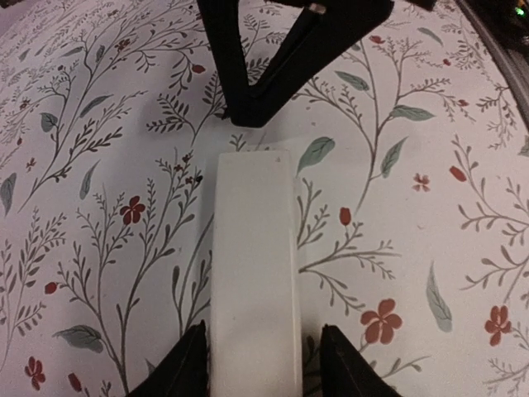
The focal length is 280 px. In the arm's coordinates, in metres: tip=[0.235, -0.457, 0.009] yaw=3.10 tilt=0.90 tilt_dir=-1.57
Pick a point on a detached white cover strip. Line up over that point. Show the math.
Detached white cover strip: pixel (256, 332)
Where the gripper would land: (263, 337)
Offset right in the image: about -0.001 m
Offset up in the image: about 0.002 m
Image right, in the arm's axes = (cos(yaw), sin(yaw)) = (cos(3.10), sin(3.10)) = (-0.999, 0.042)
Image up, in the arm's axes = (-sin(yaw), cos(yaw)) = (-0.042, -0.999)
Move = offset right * image right + offset up * image up = -0.001 * (-0.999, 0.042) + 0.002 * (-0.042, -0.999) = (0.001, -0.002) m
Target = tip + move = (0.235, -0.457) + (0.001, -0.002) = (0.236, -0.459) m
Length of the move = sqrt(0.001^2 + (-0.002)^2) = 0.002 m
Lined up before the move (within 0.02 m)? 0.002 < 0.02, so yes
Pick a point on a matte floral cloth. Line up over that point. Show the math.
Matte floral cloth: pixel (407, 140)
Where the gripper would land: (263, 337)
Offset right in the image: about 0.076 m
Offset up in the image: about 0.091 m
Image right, in the arm's axes = (cos(yaw), sin(yaw)) = (cos(3.10), sin(3.10)) = (-0.999, 0.042)
Image up, in the arm's axes = (-sin(yaw), cos(yaw)) = (-0.042, -0.999)
Move = offset right * image right + offset up * image up = 0.076 * (-0.999, 0.042) + 0.091 * (-0.042, -0.999) = (-0.080, -0.088) m
Target = tip + move = (0.235, -0.457) + (-0.080, -0.088) = (0.155, -0.545) m
Length of the move = sqrt((-0.080)^2 + (-0.088)^2) = 0.119 m
Lined up before the move (within 0.02 m)? 0.119 >= 0.02, so no
